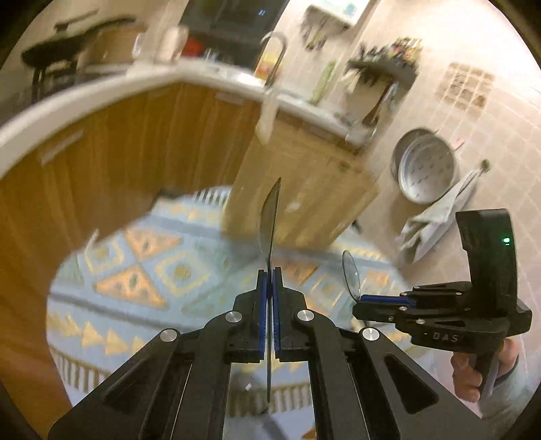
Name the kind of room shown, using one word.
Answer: Kitchen
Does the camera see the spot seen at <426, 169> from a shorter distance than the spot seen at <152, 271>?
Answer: no
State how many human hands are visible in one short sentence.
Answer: One human hand is visible.
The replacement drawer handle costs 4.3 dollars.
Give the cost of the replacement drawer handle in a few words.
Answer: 4.3 dollars
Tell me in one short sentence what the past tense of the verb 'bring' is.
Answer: The past tense of 'bring' is 'brought'.
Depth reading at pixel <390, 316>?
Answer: ~14.4 centimetres
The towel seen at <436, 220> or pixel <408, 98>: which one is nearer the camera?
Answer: the towel seen at <436, 220>
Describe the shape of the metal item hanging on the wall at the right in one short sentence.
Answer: The hanging metal item is round.
